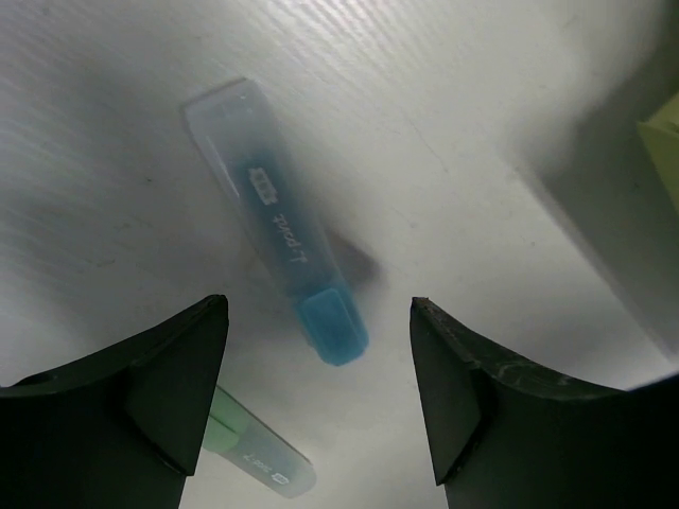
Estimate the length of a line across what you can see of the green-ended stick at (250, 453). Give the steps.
Actual size ≈ 2.3 cm
Opposite edges: (239, 467), (270, 430)
Apparent size = √((270 - 239)² + (467 - 430)²) = 48 px
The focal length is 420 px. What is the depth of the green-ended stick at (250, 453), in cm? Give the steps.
Distance = focal length · actual size / apparent size = 420 · 2.3 / 48 = 20.1 cm
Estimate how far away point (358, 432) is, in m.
0.234
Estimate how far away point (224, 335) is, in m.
0.147
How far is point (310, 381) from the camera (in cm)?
20.0
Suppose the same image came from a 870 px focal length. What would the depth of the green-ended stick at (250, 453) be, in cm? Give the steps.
Distance = focal length · actual size / apparent size = 870 · 2.3 / 48 = 41.7 cm
